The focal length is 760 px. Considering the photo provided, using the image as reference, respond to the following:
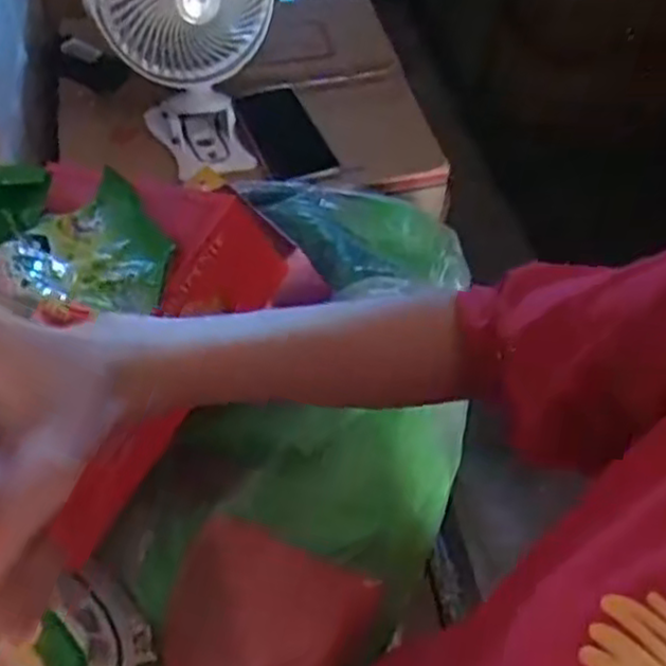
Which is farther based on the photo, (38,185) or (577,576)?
(38,185)

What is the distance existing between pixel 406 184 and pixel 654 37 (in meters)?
0.325

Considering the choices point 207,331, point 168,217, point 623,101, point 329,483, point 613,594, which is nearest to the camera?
point 613,594

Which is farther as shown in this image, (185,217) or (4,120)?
(4,120)

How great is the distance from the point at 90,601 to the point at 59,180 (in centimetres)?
37.0

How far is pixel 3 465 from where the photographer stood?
0.196 m

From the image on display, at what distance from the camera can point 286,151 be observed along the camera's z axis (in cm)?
87.6

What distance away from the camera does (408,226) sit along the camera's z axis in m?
0.736

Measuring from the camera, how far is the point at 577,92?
2.147ft

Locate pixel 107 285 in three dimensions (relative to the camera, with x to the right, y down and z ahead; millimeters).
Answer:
(-147, -31, 486)

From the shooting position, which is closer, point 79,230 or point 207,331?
point 207,331

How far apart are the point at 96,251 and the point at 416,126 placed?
20.51 inches

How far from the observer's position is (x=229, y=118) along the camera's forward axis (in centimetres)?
78.3

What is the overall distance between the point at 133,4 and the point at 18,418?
23.22 inches

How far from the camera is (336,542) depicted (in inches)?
22.69

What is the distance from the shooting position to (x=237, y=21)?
2.390ft

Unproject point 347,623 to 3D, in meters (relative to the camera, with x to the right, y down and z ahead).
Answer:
(0.010, 0.213, 0.572)

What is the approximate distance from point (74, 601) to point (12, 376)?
365 mm

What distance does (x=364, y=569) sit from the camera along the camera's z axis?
0.578m

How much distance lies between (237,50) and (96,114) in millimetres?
179

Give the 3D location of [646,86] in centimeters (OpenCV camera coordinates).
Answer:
(25.3, -20.0, 62.0)

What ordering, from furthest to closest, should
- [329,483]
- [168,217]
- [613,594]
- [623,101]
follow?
[623,101] → [329,483] → [168,217] → [613,594]

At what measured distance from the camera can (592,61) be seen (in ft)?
1.937
